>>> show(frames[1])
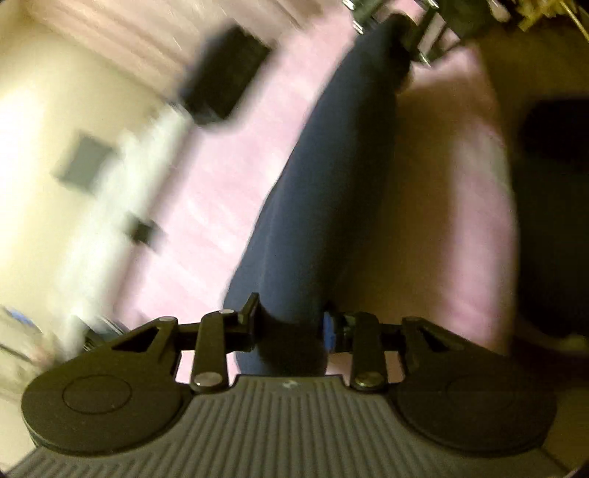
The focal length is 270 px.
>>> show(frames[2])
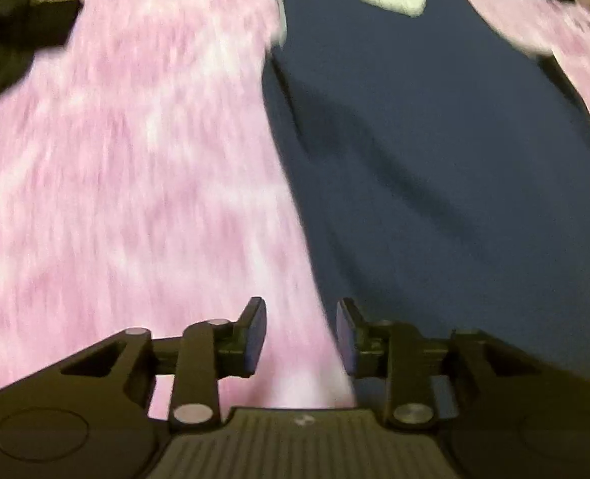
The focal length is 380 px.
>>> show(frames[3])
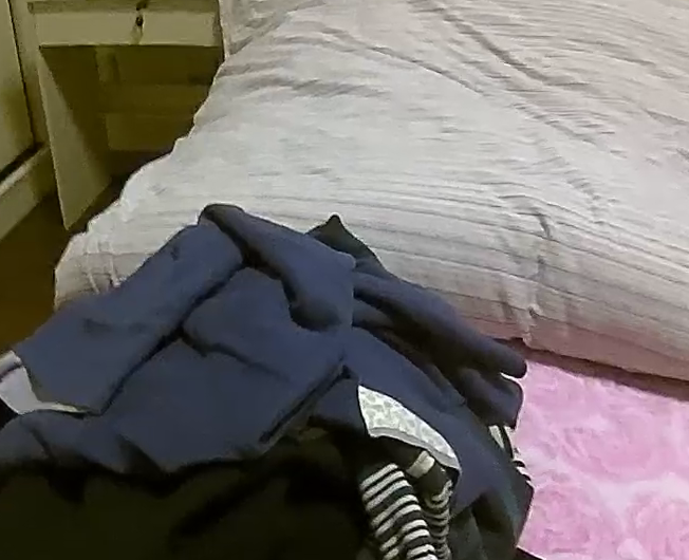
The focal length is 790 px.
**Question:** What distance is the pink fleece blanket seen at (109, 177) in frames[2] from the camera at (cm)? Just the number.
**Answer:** 25.1

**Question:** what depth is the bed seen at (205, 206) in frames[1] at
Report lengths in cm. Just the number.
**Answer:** 64.0

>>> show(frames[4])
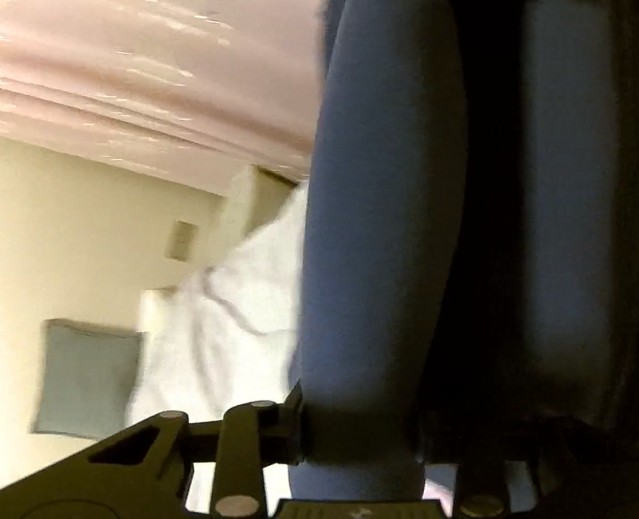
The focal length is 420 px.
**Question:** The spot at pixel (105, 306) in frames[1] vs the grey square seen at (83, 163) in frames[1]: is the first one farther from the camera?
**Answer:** no

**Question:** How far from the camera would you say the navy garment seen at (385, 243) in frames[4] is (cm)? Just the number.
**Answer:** 10.7

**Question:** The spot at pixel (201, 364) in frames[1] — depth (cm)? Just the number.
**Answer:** 6.7

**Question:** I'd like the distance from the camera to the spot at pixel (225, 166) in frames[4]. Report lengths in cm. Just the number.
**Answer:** 155.9

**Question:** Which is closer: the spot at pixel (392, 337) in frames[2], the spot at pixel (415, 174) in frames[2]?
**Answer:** spot at pixel (392, 337) in frames[2]

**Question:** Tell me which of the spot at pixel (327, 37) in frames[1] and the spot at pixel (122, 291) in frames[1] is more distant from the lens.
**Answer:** spot at pixel (122, 291) in frames[1]

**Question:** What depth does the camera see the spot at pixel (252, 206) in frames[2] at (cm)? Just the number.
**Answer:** 26.2

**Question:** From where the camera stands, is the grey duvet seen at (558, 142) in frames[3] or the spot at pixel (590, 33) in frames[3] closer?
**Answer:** grey duvet seen at (558, 142) in frames[3]

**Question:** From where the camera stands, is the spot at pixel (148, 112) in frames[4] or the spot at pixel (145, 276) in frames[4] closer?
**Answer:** spot at pixel (148, 112) in frames[4]

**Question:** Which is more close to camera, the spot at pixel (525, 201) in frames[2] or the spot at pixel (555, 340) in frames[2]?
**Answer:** spot at pixel (555, 340) in frames[2]

